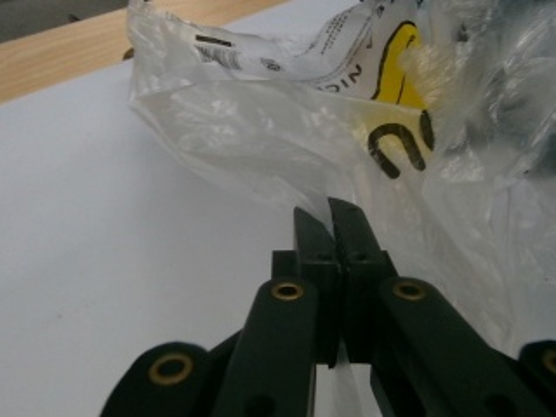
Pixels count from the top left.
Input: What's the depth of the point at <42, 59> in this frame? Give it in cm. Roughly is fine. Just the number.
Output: 34
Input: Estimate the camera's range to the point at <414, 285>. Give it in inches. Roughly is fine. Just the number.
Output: 3
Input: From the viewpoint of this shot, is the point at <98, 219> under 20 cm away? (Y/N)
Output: N
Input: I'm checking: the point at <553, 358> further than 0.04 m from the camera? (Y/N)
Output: Y
